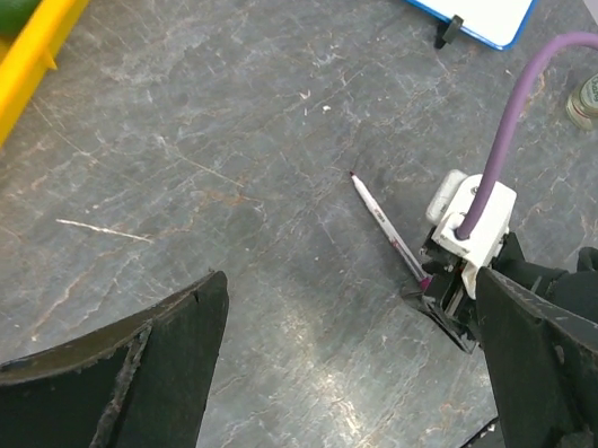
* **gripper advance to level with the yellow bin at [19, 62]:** 0.193 m
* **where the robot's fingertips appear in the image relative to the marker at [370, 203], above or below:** below
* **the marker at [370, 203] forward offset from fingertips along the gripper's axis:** 0.215 m
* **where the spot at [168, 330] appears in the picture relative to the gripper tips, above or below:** below
